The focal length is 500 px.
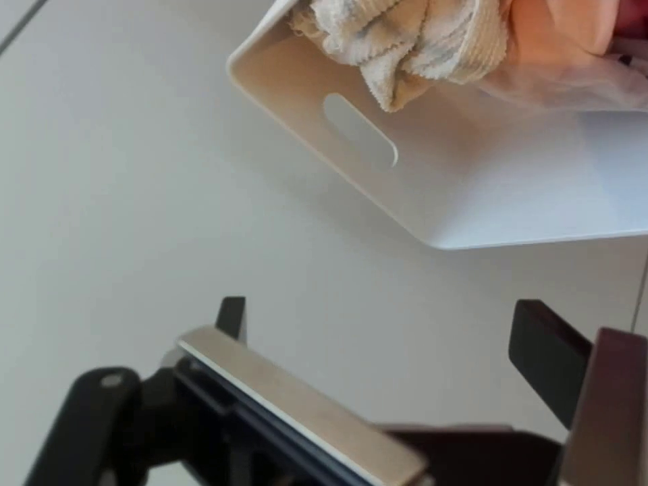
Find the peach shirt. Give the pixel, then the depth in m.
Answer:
(561, 34), 0.344 m

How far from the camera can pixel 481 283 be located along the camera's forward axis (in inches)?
28.39

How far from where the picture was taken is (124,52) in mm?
688

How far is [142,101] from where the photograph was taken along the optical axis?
2.226 feet

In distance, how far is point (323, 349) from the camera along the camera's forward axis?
67.1 centimetres

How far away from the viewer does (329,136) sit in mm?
471

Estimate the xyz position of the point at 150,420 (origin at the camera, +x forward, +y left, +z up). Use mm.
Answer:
(103, 37, -38)

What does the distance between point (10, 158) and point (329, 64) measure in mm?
445

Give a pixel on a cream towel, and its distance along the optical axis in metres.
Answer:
(410, 47), 0.337 metres

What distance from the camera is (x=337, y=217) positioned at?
693 millimetres

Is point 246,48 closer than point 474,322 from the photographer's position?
Yes

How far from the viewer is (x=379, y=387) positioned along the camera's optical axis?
2.228ft

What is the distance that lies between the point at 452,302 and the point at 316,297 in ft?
0.632

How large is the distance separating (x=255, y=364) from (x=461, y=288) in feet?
2.109

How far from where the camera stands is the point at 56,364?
1.932 ft

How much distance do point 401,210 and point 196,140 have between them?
0.324 m

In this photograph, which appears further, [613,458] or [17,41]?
[17,41]

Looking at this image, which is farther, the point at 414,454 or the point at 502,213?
the point at 502,213

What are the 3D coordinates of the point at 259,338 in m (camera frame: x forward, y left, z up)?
(0.658, 0.087, -0.128)
